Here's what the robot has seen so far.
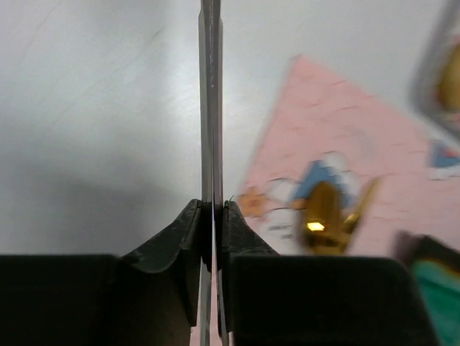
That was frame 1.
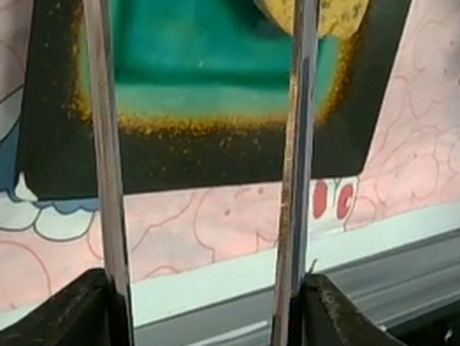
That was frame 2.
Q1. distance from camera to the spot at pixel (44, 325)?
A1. 11 centimetres

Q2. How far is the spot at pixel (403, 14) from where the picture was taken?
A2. 36 centimetres

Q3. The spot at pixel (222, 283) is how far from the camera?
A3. 38 centimetres

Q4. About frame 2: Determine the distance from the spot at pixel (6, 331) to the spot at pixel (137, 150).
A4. 18 centimetres

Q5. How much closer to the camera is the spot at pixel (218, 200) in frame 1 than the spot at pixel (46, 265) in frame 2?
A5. 6 centimetres

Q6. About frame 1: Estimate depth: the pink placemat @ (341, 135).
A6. 27 centimetres

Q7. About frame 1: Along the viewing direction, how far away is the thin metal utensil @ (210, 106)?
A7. 22 centimetres

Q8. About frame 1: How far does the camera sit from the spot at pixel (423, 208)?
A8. 33 centimetres

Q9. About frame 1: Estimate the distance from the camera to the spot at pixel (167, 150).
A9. 22 centimetres

